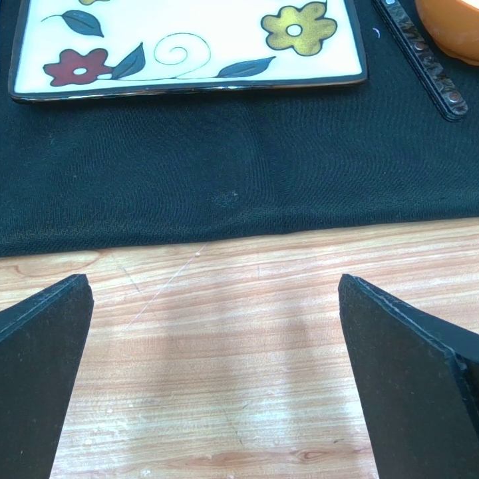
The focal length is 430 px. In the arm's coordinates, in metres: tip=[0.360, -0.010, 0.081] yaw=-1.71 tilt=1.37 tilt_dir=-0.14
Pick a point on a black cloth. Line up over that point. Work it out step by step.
Black cloth: pixel (169, 168)
Going straight down, the gripper lands at: (217, 339)
Error right in the picture ≈ -0.026 m
Error up in the picture ≈ 0.090 m
Picture right, in the arm's axes = (cos(yaw), sin(yaw)) = (cos(-1.71), sin(-1.71)) = (-0.139, -0.990)
Picture up, in the arm's axes = (-sin(yaw), cos(yaw)) = (0.990, -0.139)
Move = error right × picture right + error up × picture up = -0.026 × (-0.139, -0.990) + 0.090 × (0.990, -0.139) = (0.093, 0.013) m
Target = tip + move = (0.360, -0.010) + (0.093, 0.013) = (0.453, 0.003) m
Distance to move = √(0.093² + 0.013²) = 0.094 m
Lined up already (within 0.02 m)? 0.094 ≥ 0.02, so no
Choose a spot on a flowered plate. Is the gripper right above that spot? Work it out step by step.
Flowered plate: pixel (98, 47)
Going straight down, the gripper lands at: (217, 339)
Error right in the picture ≈ -0.075 m
Error up in the picture ≈ 0.181 m
Picture right, in the arm's axes = (cos(yaw), sin(yaw)) = (cos(-1.71), sin(-1.71)) = (-0.139, -0.990)
Picture up, in the arm's axes = (-sin(yaw), cos(yaw)) = (0.990, -0.139)
Move = error right × picture right + error up × picture up = -0.075 × (-0.139, -0.990) + 0.181 × (0.990, -0.139) = (0.190, 0.049) m
Target = tip + move = (0.360, -0.010) + (0.190, 0.049) = (0.550, 0.039) m
Distance to move = √(0.190² + 0.049²) = 0.196 m
Lined up (within 0.02 m)? 0.196 ≥ 0.02, so no
